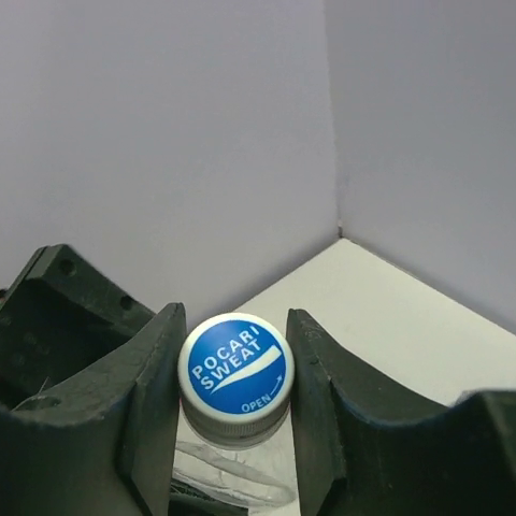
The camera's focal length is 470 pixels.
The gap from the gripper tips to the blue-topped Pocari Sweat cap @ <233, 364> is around 3.6 cm.
